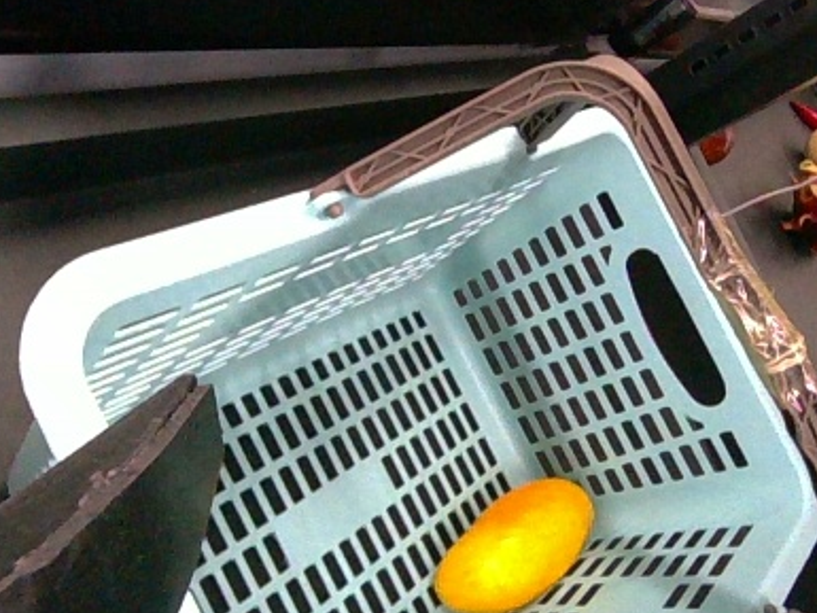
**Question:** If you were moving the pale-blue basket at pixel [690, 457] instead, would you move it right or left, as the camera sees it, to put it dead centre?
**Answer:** Left.

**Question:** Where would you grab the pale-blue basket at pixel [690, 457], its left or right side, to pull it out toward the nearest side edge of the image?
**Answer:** Right.

